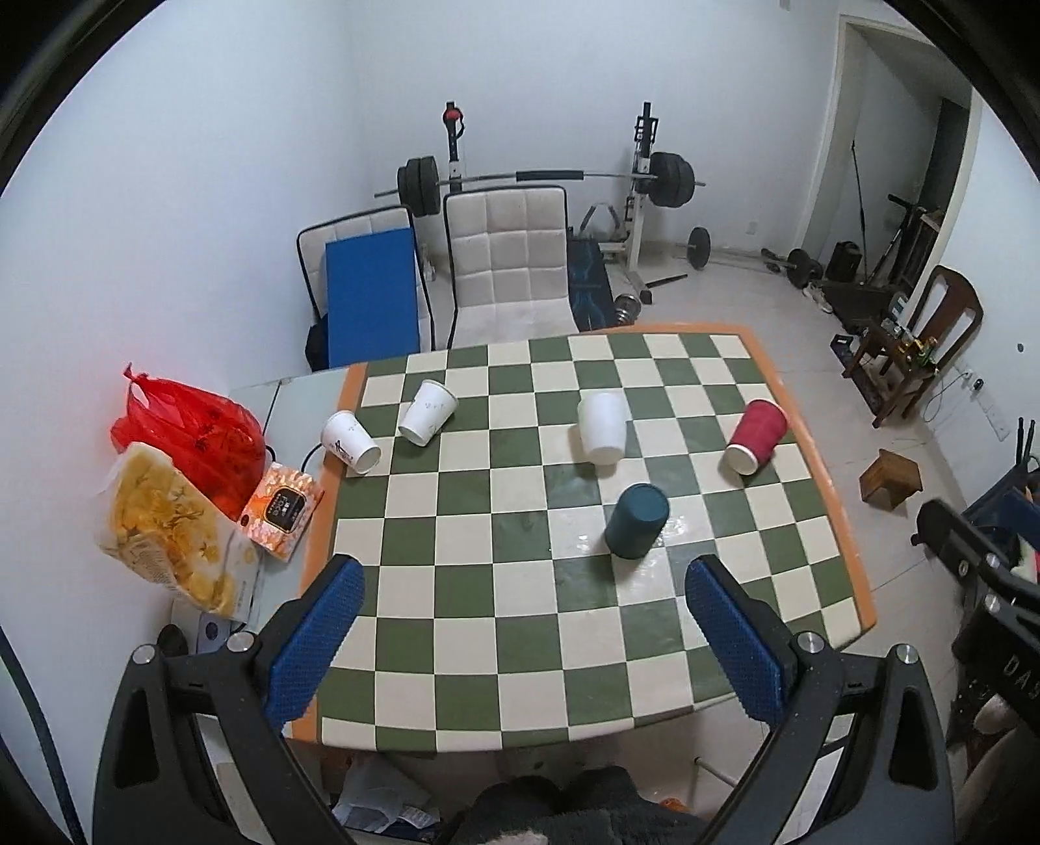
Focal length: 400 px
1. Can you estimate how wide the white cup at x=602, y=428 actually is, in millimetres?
roughly 70 millimetres
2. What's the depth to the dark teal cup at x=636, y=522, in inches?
roughly 17.4 inches
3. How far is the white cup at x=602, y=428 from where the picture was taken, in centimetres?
roughly 56.9 centimetres
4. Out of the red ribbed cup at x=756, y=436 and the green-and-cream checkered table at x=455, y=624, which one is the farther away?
the red ribbed cup
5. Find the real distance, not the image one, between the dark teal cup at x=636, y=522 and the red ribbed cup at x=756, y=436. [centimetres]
roughly 27.4 centimetres
